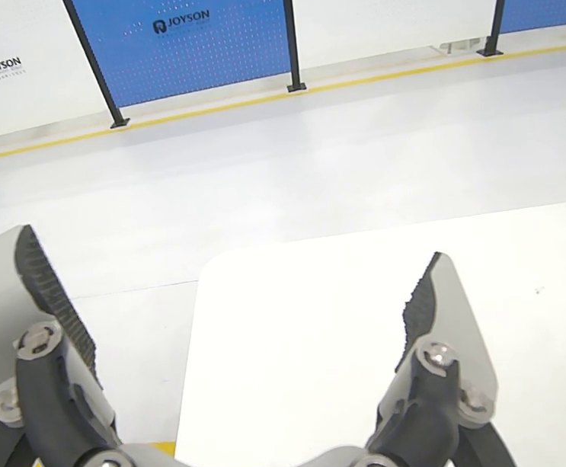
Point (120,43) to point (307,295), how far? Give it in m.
approx. 2.858 m
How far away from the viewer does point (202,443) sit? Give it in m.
approx. 0.319 m
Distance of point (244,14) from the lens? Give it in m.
approx. 2.518 m
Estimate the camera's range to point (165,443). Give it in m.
approx. 1.058 m
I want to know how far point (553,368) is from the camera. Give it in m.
approx. 0.344 m
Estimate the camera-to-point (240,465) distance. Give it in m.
approx. 0.302 m
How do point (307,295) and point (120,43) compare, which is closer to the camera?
point (307,295)
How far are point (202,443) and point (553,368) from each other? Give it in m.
approx. 0.327 m
